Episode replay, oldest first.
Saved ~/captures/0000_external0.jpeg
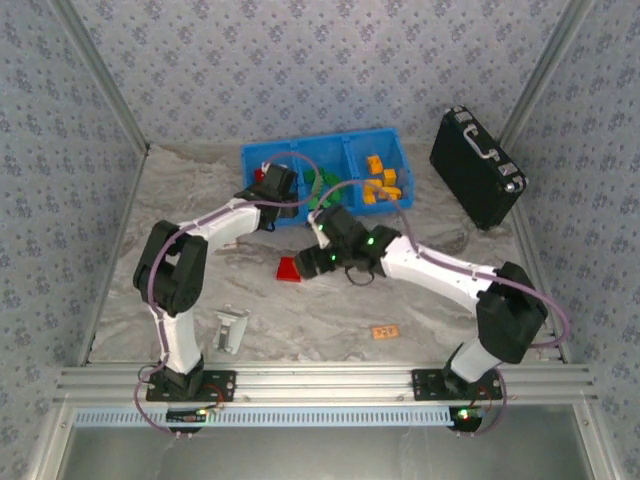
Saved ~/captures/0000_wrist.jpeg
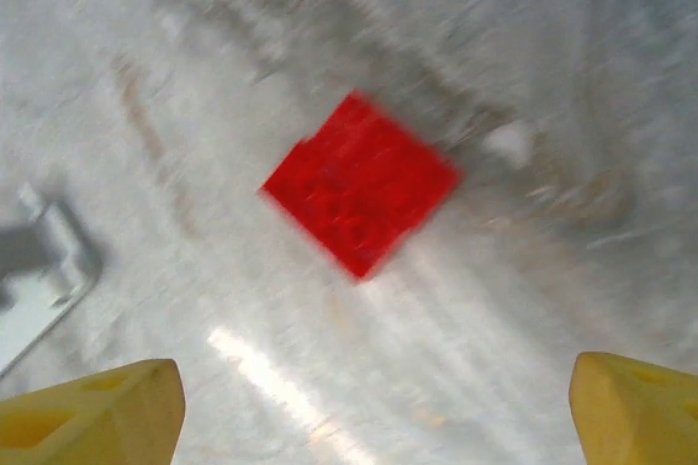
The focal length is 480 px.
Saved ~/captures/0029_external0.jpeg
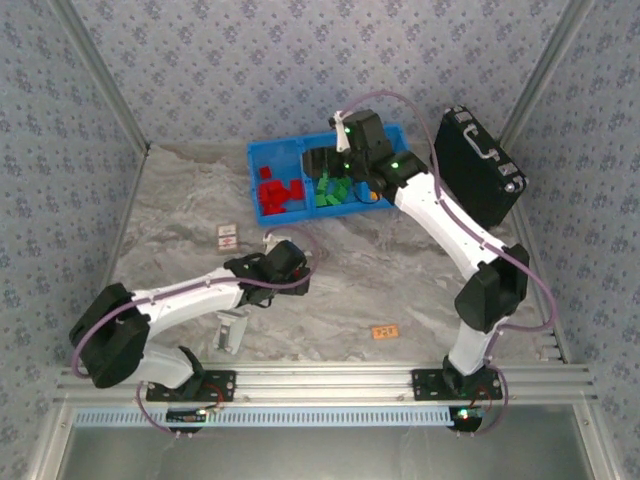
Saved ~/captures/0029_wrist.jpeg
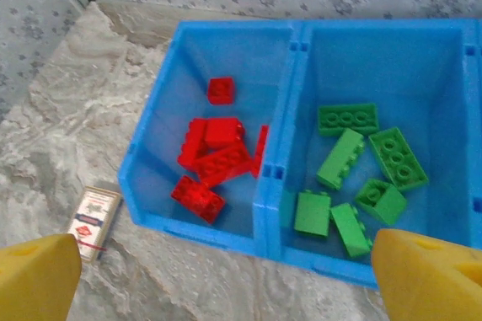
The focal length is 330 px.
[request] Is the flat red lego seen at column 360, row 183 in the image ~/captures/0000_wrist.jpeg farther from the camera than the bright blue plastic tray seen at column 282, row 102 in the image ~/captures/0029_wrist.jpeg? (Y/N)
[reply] N
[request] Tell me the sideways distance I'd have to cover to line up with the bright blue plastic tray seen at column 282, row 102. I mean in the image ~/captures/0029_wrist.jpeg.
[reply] right: 56 millimeters
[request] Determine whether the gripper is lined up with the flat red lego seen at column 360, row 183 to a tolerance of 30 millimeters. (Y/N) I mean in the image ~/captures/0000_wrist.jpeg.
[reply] Y
